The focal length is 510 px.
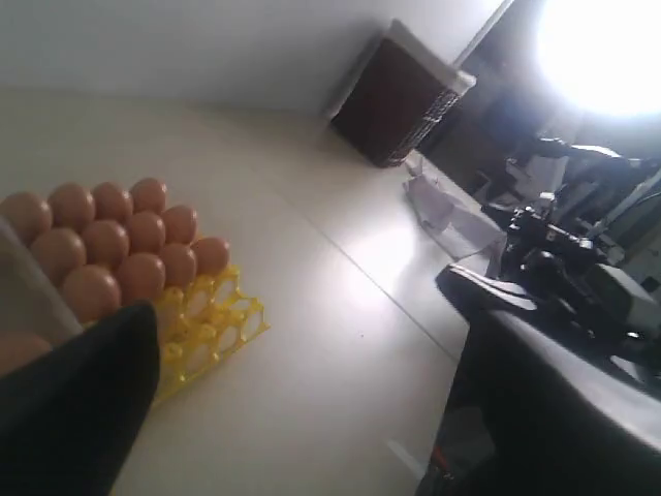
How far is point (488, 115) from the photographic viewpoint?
3160 mm

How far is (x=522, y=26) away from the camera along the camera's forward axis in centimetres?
217.8

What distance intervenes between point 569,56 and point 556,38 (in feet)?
0.284

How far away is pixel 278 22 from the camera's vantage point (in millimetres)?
1003

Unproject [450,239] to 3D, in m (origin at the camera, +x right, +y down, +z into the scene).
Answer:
(0.339, 0.039, 1.408)

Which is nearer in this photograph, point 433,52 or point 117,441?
point 117,441

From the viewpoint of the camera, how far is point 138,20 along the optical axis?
75.3 cm

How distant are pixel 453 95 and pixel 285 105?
0.462 metres

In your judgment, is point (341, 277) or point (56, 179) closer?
point (56, 179)

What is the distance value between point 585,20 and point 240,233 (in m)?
1.661

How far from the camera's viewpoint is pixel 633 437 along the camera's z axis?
0.064 meters

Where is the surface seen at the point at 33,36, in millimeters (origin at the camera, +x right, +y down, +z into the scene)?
(-369, -236, 643)

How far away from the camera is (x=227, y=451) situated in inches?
17.89

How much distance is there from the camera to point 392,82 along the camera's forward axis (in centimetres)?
139.4

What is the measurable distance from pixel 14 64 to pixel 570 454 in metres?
0.760

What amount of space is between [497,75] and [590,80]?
110.6 cm

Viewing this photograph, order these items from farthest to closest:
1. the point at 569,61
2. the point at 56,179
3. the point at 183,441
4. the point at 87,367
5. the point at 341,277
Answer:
the point at 569,61 → the point at 341,277 → the point at 56,179 → the point at 183,441 → the point at 87,367

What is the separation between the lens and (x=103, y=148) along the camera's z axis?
0.735 m

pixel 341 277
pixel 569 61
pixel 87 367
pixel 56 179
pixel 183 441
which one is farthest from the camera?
pixel 569 61

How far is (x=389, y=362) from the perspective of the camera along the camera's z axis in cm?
73.0

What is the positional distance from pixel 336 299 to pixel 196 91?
1.711ft

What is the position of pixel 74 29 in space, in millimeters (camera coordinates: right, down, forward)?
(-337, -260, 683)

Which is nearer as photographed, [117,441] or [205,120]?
[117,441]
